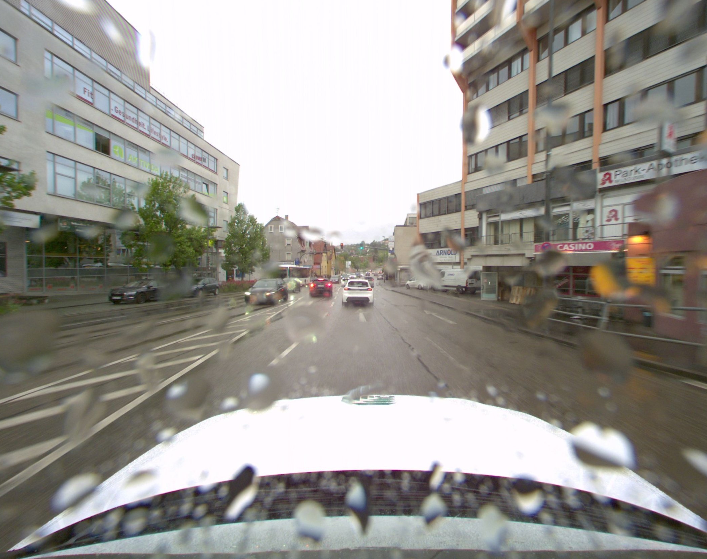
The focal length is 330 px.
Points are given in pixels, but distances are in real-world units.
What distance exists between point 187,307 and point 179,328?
1708 cm

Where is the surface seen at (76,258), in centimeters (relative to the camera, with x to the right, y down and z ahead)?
(-2276, -172, 2757)

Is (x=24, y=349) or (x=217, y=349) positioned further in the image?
(x=24, y=349)

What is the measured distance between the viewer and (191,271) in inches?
1719

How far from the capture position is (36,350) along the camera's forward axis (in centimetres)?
740

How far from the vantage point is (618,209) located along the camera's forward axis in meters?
16.6

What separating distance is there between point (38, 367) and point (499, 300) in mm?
23761

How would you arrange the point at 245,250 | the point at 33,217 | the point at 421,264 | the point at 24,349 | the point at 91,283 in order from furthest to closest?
the point at 245,250
the point at 421,264
the point at 91,283
the point at 33,217
the point at 24,349

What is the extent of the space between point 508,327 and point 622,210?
1211 cm

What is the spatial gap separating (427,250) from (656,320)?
30416 millimetres

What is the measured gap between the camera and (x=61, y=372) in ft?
18.0

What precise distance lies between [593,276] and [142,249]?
33.9m

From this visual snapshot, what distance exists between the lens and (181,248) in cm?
2938

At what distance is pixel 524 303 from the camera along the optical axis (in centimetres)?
2157

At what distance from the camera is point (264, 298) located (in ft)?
61.4

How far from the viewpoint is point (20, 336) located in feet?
30.9

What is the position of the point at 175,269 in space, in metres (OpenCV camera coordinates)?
(-18.35, -1.08, 34.34)

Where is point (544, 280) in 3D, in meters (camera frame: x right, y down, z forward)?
(13.03, 0.04, 21.70)

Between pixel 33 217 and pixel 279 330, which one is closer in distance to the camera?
pixel 279 330

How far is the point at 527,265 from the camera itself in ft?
64.0

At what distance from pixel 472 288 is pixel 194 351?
2700cm

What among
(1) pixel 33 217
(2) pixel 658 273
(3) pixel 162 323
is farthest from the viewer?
(1) pixel 33 217

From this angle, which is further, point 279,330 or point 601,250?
point 601,250
